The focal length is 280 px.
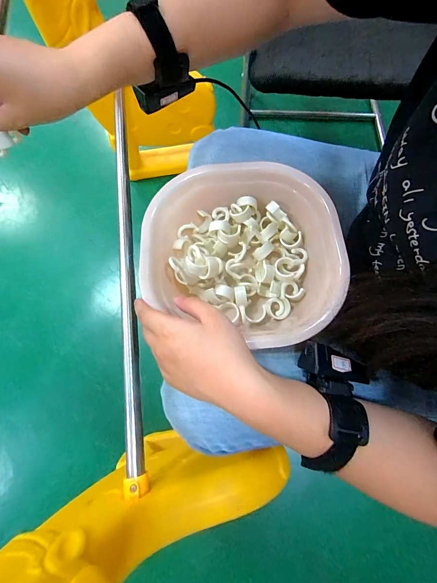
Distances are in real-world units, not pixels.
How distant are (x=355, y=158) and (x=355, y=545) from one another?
520mm

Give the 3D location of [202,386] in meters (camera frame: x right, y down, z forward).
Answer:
(-0.013, 0.082, 0.272)

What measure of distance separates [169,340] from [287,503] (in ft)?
1.206

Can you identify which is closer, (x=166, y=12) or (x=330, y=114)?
(x=166, y=12)

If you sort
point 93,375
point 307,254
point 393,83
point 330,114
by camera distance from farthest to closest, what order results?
point 330,114 > point 93,375 > point 393,83 > point 307,254

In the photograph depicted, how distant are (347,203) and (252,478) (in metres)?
0.444

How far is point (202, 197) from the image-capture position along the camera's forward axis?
394 millimetres

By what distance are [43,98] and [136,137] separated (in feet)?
2.140

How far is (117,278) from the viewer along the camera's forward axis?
0.928 metres

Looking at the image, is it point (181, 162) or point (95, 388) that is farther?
point (181, 162)

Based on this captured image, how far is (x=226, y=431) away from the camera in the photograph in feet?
1.024

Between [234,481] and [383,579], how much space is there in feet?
0.658

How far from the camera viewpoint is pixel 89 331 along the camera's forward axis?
915mm

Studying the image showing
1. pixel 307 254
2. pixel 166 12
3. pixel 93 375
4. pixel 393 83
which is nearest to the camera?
pixel 166 12

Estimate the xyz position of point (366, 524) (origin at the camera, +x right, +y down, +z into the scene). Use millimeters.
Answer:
(205, 313, 413)

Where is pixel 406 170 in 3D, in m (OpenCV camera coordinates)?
(0.165, -0.107, 0.223)

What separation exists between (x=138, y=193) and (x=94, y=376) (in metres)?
0.603

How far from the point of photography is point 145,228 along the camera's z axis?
1.186 ft

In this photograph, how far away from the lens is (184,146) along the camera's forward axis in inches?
37.17

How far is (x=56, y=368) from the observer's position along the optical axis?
0.899 m

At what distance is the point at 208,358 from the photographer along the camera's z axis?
0.259m

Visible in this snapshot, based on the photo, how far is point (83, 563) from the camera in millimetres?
295

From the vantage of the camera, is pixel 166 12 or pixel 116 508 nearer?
pixel 166 12
